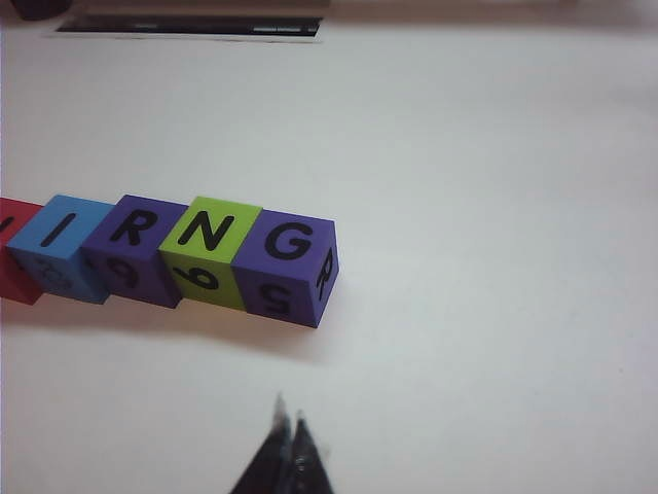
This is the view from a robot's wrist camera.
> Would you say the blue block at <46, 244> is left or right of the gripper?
left
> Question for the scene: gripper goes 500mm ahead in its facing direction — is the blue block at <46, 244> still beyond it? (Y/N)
N
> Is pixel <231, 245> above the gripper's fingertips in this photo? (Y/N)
Y
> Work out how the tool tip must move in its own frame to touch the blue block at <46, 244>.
left: 178mm, down: 73mm, forward: 188mm
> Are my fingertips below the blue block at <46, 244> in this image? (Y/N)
Y
